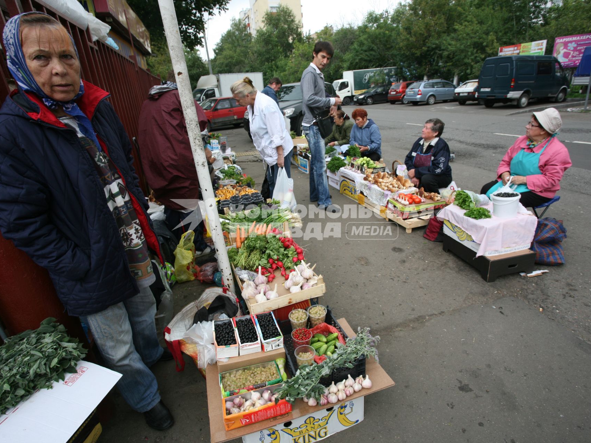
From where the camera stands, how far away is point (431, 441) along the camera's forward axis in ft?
6.92

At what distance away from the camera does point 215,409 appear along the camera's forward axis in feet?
7.01

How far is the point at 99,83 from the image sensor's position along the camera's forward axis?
3.99 m

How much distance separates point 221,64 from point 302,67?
90.3 ft

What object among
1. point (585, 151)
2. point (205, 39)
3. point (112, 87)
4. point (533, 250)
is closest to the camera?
point (533, 250)

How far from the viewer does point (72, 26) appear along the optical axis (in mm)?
3548

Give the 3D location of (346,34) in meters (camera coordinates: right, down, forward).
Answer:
(6.11, -22.62, 40.30)

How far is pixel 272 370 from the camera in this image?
2.35 metres

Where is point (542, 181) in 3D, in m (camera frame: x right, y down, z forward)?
(2.83, -0.46, 3.79)

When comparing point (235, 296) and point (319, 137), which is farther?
point (319, 137)

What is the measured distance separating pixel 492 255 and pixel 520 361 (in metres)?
1.27

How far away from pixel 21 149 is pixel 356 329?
2.76 metres

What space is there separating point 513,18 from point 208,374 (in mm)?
35325

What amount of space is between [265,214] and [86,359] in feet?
7.55

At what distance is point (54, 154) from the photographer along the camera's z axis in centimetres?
173

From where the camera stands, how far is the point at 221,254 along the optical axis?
3.09m

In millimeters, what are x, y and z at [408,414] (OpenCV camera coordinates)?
(780, 1331, 2300)

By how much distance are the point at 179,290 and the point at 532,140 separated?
4540 mm

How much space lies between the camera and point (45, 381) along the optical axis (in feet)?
5.82

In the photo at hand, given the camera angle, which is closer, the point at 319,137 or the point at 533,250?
the point at 533,250

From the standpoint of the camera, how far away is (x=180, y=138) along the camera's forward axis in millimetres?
3756

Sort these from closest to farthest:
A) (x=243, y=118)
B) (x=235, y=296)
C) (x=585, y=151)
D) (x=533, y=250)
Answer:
1. (x=235, y=296)
2. (x=533, y=250)
3. (x=585, y=151)
4. (x=243, y=118)

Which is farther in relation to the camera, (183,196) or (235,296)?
(183,196)
